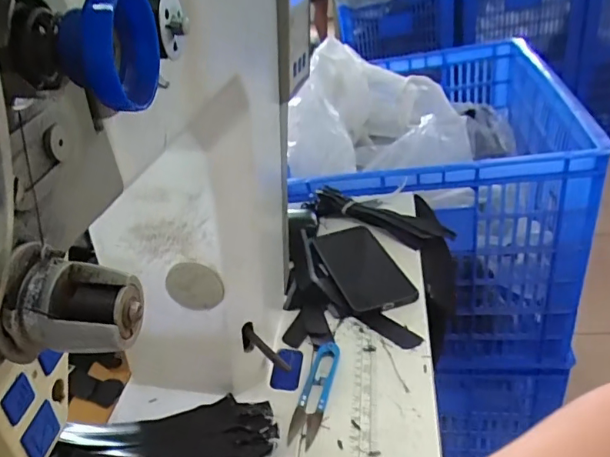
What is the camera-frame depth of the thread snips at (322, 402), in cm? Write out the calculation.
Opposite edges: (324, 342), (290, 444)
Physical span across the view ≈ 9.9 cm
Apparent span = √((324 − 290)² + (444 − 342)²) = 108 px
Focal length ≈ 500 px
Distance = focal length × physical span / apparent span = 500 × 9.9 / 108 = 45.8 cm
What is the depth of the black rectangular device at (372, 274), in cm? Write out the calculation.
Opposite edges: (330, 233), (390, 308)
Physical span across the view ≈ 11.6 cm
Apparent span = √((390 − 330)² + (308 − 233)²) = 96 px
Distance = focal length × physical span / apparent span = 500 × 11.6 / 96 = 60.4 cm
